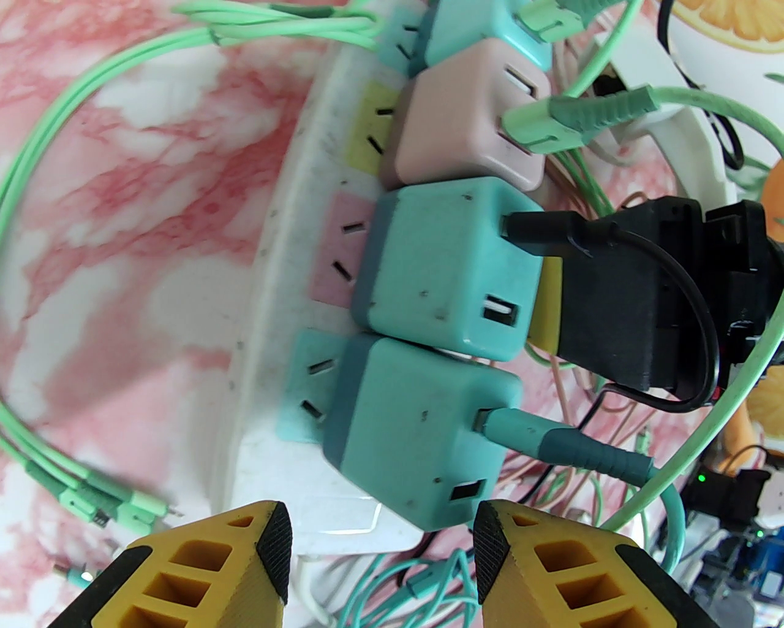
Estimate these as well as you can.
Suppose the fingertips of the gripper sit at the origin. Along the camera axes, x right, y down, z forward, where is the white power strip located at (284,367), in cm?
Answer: [-2.2, -3.1, 2.2]
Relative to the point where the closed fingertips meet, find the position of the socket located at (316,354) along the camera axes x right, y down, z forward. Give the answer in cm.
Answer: [-1.3, -3.5, 2.6]
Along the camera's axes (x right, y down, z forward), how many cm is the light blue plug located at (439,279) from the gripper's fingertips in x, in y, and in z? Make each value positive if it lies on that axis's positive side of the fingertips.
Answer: [1.8, -5.4, -0.2]
